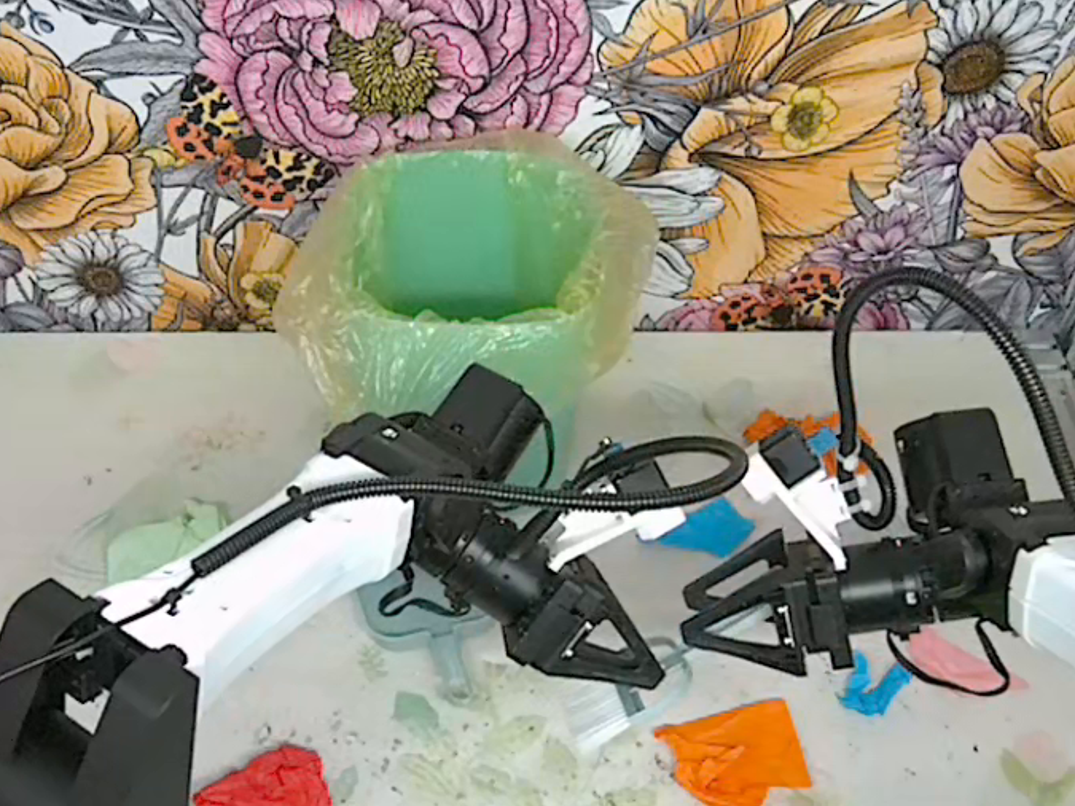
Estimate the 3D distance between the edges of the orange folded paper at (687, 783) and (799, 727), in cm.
10.9
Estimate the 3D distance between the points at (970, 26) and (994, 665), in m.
0.56
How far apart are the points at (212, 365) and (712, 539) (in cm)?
52.6
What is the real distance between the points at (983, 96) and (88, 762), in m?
0.95
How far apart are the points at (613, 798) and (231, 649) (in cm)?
46.7
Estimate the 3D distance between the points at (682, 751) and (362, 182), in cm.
51.8
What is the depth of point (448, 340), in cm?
88.2
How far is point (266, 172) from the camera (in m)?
1.11
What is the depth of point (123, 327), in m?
1.26
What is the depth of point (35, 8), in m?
0.98
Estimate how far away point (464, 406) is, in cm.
74.8
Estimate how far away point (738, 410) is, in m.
1.19
